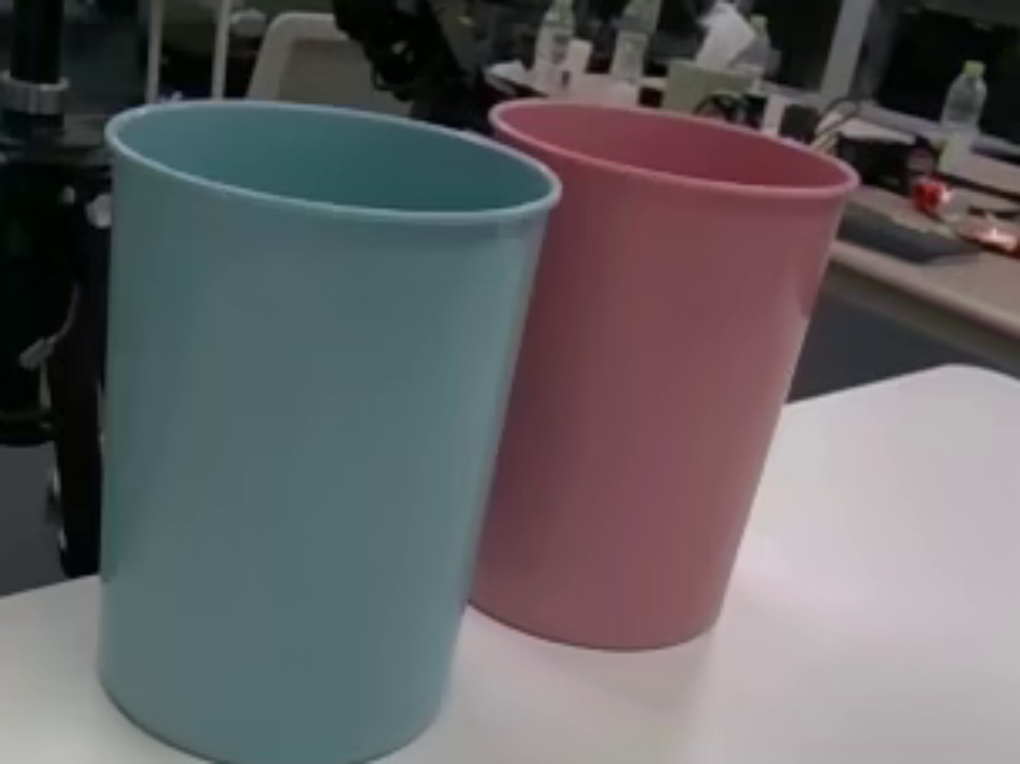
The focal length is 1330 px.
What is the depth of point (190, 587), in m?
0.477
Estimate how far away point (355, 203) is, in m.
0.554
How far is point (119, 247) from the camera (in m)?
0.453
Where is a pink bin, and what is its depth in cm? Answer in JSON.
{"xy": [671, 314], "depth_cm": 54.1}
